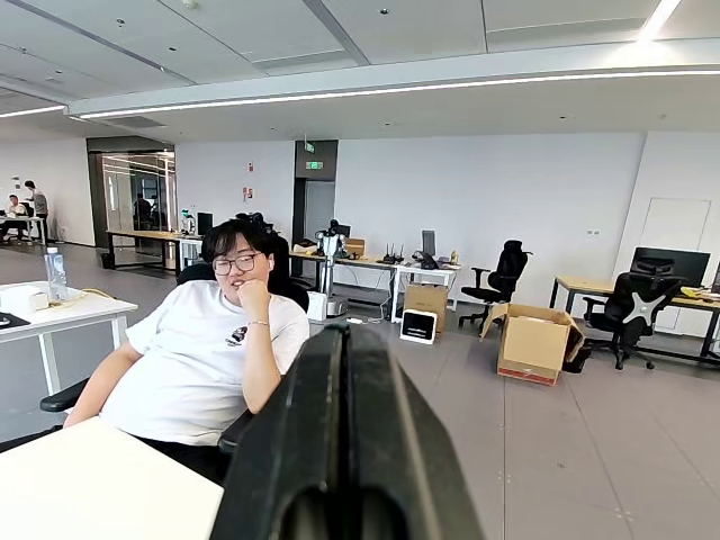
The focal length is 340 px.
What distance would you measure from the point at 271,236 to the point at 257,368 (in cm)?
37.5

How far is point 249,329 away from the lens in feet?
2.775

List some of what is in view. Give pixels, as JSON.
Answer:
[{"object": "strip-lit ceiling", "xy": [395, 66]}, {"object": "cardboard box", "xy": [538, 342]}]

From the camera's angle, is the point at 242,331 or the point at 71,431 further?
the point at 242,331

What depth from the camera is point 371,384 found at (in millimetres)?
67

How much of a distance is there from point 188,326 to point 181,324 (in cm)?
2.3

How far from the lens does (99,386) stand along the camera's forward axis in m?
0.910

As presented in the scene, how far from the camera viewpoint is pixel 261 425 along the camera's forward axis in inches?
2.55

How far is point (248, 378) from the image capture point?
2.650 ft

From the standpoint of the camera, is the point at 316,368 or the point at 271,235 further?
the point at 271,235

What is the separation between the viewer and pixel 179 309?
96.0 centimetres

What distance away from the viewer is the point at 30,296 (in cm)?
126.6

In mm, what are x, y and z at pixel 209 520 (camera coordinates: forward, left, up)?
(484, 206, -317)

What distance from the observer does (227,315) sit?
0.940 meters

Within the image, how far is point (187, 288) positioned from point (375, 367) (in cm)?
105.9

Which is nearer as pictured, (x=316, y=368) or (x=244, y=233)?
(x=316, y=368)

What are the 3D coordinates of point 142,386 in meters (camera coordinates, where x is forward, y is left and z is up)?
(0.885, 0.551, -0.232)

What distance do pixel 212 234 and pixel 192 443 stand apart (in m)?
0.542
